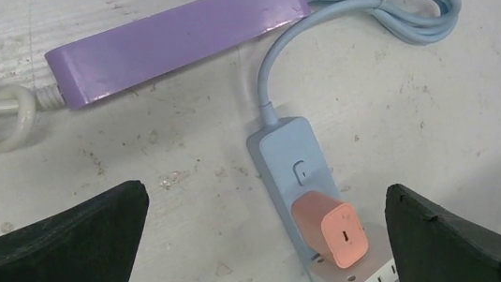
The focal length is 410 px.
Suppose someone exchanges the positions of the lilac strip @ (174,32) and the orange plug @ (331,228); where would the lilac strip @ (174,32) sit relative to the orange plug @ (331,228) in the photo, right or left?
right

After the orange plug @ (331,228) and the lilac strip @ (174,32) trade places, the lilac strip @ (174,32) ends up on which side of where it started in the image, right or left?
right

